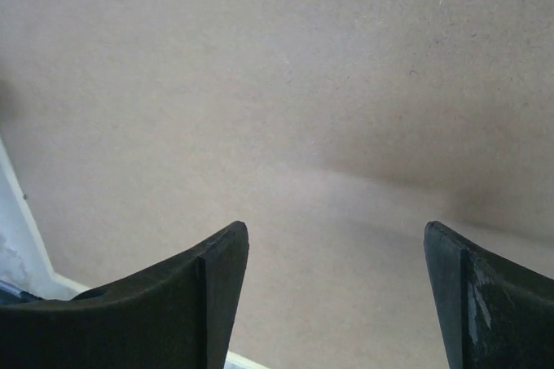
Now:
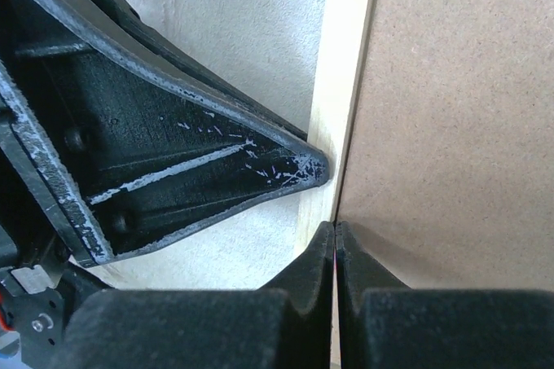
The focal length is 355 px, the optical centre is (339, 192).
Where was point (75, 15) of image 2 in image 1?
moved
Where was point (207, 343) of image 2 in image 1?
on the gripper
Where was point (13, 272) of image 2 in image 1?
out of view
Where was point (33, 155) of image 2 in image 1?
out of view
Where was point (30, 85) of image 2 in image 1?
out of view
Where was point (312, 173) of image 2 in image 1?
moved
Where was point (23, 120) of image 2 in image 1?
out of view
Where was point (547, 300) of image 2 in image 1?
on the gripper
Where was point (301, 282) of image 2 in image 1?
on the gripper
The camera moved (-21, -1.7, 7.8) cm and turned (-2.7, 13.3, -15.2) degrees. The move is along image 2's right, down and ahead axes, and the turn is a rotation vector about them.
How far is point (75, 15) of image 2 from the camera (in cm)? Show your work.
In image 1: it moved, so can't triangulate
Estimated depth ≈ 8.2 cm
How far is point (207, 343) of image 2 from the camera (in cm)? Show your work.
In image 1: it moves with the camera, so can't triangulate
Estimated depth ≈ 3.1 cm
